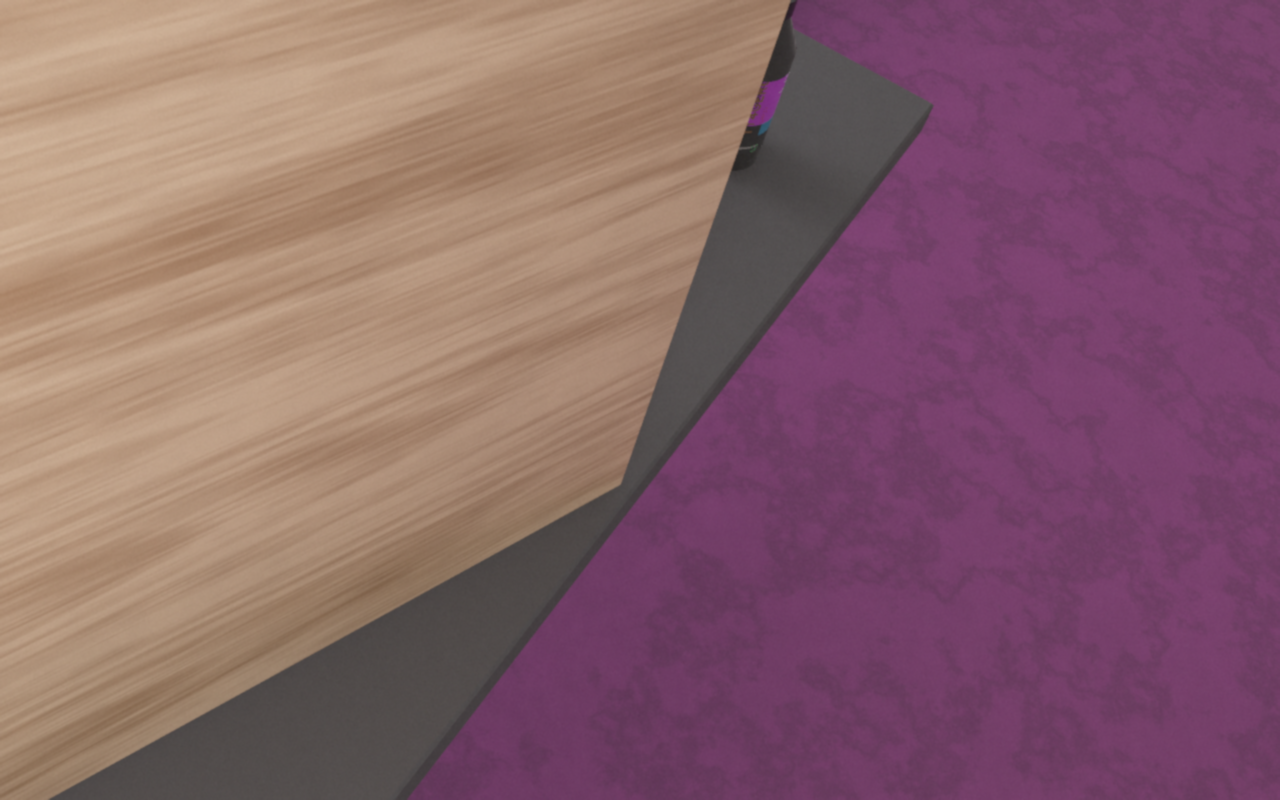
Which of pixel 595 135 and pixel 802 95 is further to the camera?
pixel 802 95

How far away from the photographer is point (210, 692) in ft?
1.792

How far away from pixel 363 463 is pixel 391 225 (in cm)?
12.7

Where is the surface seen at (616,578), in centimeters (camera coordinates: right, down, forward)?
(-2.5, 19.3, 136.9)

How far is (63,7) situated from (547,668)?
3.555 feet

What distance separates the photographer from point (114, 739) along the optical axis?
0.521 meters

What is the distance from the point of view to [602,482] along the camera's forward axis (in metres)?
0.658

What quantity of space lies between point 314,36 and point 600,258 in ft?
0.614

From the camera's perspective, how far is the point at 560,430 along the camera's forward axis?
1.896 ft

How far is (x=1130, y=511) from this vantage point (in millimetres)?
1578

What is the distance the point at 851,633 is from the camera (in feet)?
4.553

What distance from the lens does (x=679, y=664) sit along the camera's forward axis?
1322 mm

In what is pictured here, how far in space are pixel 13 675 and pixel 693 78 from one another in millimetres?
313

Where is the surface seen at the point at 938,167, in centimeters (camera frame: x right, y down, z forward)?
(45.1, -35.1, 191.4)

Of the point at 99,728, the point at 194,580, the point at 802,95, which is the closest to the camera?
the point at 194,580

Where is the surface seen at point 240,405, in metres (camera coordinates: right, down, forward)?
(-0.129, 0.002, 0.408)

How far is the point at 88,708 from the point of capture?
0.489 meters

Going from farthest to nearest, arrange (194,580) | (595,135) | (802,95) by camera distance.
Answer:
1. (802,95)
2. (194,580)
3. (595,135)

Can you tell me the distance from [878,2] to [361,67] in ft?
6.468

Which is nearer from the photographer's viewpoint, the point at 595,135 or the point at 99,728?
the point at 595,135

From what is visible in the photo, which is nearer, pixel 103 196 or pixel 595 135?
pixel 103 196

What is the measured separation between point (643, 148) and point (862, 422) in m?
1.166

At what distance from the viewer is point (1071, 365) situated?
1714 millimetres
